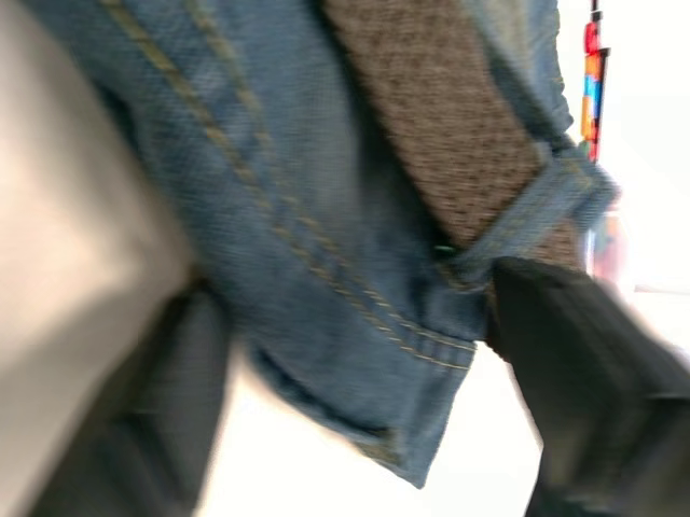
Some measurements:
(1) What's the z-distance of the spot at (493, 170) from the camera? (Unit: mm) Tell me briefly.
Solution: 114mm.
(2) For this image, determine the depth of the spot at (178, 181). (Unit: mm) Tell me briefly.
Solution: The camera is 74mm from the spot at (178, 181).
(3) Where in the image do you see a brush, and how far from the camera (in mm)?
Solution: I can't see the brush here.
